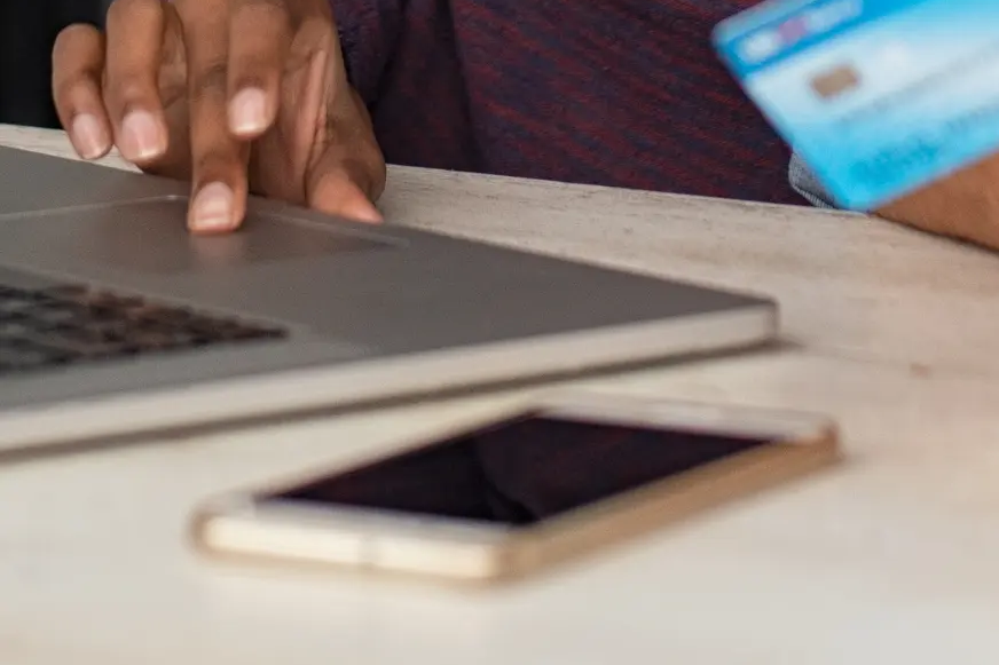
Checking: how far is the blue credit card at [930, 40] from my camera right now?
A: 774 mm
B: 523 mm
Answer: A
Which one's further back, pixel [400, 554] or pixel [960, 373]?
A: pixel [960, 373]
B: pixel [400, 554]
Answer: A
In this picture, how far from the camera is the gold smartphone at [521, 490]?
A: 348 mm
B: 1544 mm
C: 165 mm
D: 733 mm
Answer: D
